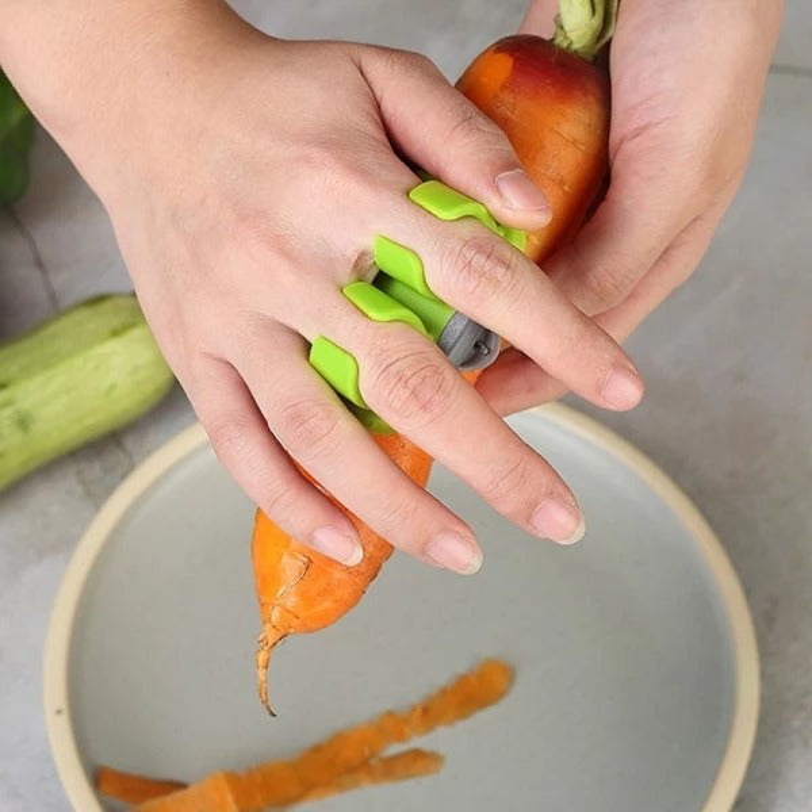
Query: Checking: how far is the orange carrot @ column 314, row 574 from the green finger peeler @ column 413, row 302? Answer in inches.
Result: 4.1 in or so.
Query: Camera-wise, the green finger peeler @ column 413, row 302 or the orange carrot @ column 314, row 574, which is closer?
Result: The green finger peeler, it seems.
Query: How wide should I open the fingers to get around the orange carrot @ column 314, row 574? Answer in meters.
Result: Approximately 0.036 m.
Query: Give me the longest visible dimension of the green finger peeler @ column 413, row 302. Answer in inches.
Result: Around 2.2 in long.
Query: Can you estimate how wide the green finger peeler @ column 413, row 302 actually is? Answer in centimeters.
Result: Looks like 3.5 cm.
